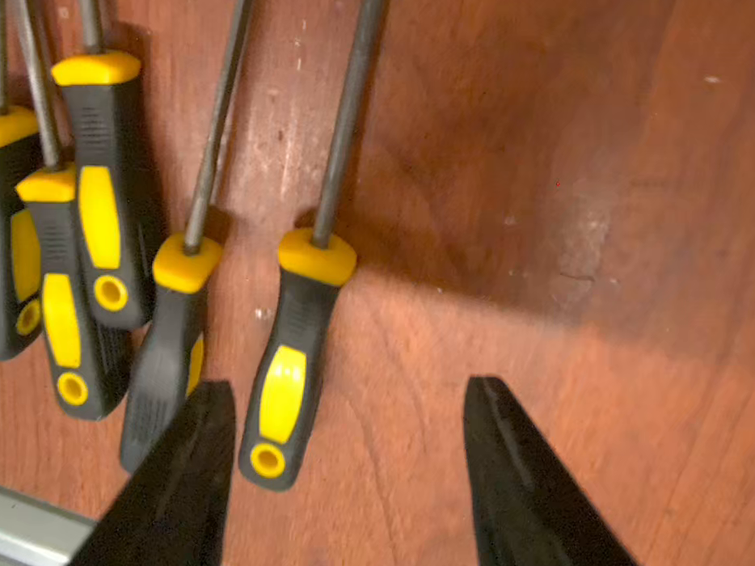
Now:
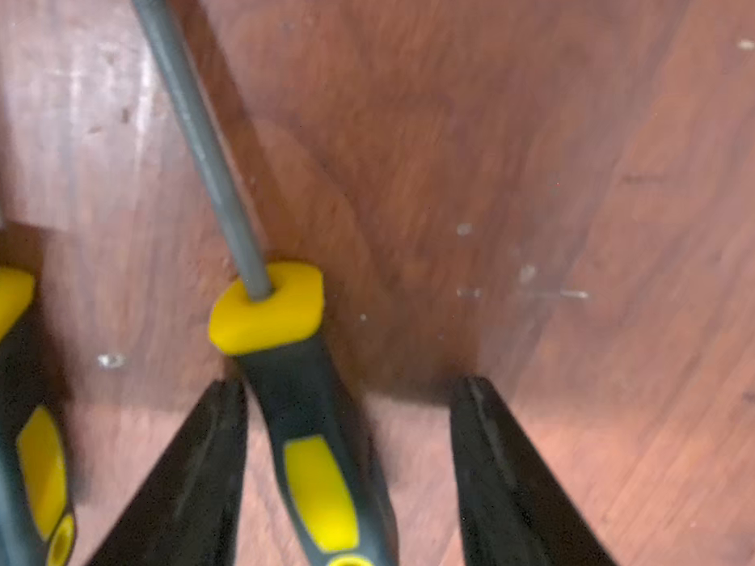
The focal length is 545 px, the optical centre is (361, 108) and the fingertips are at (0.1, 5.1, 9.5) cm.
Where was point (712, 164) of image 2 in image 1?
[704, 172]
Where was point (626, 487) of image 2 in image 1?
[683, 478]
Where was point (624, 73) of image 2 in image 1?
[617, 102]
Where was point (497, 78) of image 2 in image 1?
[522, 107]
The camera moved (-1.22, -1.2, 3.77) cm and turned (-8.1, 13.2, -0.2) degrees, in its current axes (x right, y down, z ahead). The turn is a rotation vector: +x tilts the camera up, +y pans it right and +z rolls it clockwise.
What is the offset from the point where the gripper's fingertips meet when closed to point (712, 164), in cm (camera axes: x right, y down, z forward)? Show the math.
Same point in image 1: (704, 172)
Lens distortion: small
Corrected for the turn = (704, 172) rotated by (8.1, -13.2, 0.2) degrees = (547, 93)
Shift in x = 547 − 712 = -165 px
Pixels from centre = 547 − 361 = 186 px
Depth = (focal length × move right − pixels from centre × move ahead) ÷ shift = (545 × (-1.22) − 186 × 3.77) ÷ (-165) = (-664.9 − 701.22) ÷ (-165) = -1366.12 ÷ (-165) = 8.3 cm
Right of the camera = (x − centre x) × depth ÷ focal length = (712 − 361) × 8.3 ÷ 545 = 5.3 cm
Down from the camera = (y − centre y) × depth ÷ focal length = (164 − 108) × 8.3 ÷ 545 = 0.9 cm
Offset = (right, down, depth) − fingertips = (5.3, 0.9, 8.3) − (0.1, 5.1, 9.5) = (5.2, -4.2, -1.2) cm
Is that point where the fingertips would close? no
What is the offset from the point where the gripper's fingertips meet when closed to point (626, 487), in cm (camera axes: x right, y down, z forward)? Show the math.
Same point in image 1: (683, 478)
Lens distortion: small
Corrected for the turn = (683, 478) rotated by (8.1, -13.2, 0.2) degrees = (514, 348)
Shift in y = 348 − 487 = -139 px
Pixels from centre = 348 − 108 = 240 px
Depth = (focal length × move down − pixels from centre × move ahead) ÷ shift = (545 × (-1.2) − 240 × 3.77) ÷ (-139) = (-654 − 904.8) ÷ (-139) = -1558.8 ÷ (-139) = 11.2 cm
Right of the camera ≈ 5.5 cm
Down from the camera ≈ 7.3 cm
Offset = (right, down, depth) − fingertips = (5.5, 7.3, 11.2) − (0.1, 5.1, 9.5) = (5.4, 2.2, 1.7) cm
Is that point where the fingertips would close? no
